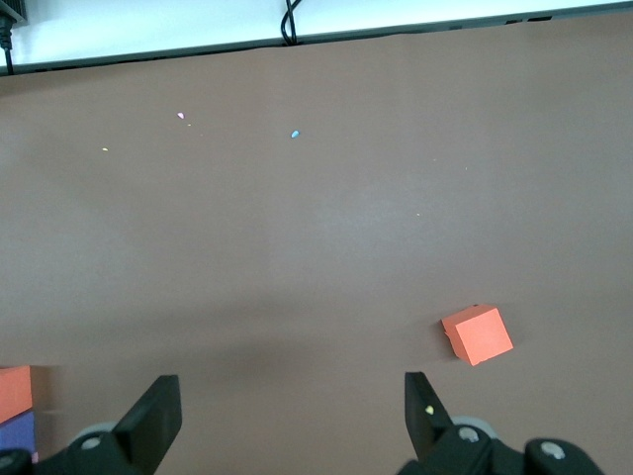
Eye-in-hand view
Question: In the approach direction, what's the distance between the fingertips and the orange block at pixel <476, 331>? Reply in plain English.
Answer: Along the gripper's pointing direction, the orange block at pixel <476, 331> lies ahead of the fingertips by 33.2 centimeters.

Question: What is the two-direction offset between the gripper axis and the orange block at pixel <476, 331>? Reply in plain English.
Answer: To center the orange block at pixel <476, 331> on the tool axis, the gripper moves 22.4 centimeters right and 10.2 centimeters down.

